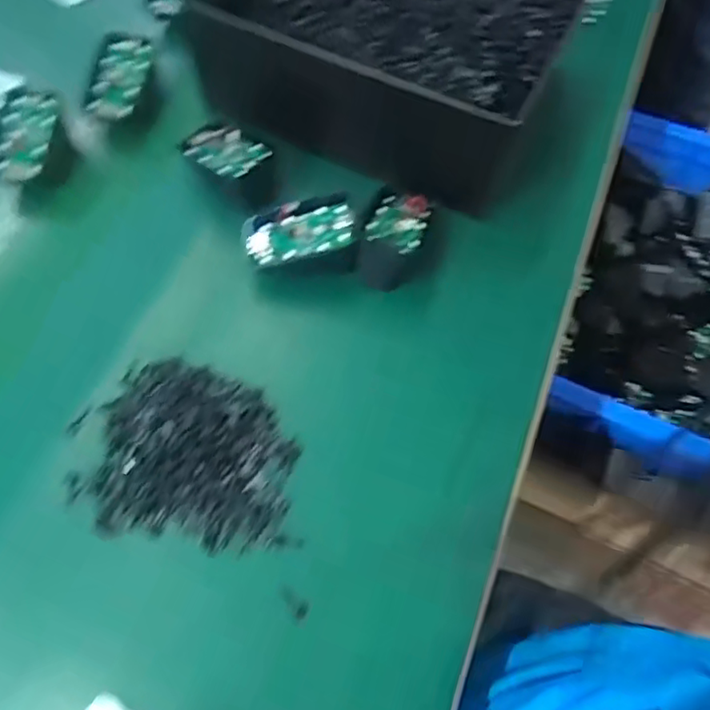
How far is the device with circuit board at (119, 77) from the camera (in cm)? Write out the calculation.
Edge pixels: (133, 35), (103, 121)
Real span ≈ 6.8 cm
Span in pixels = √((133 - 103)² + (121 - 35)²) = 91 px
Focal length ≈ 600 px
Depth = focal length × real span / span in pixels = 600 × 6.8 / 91 = 44.8 cm
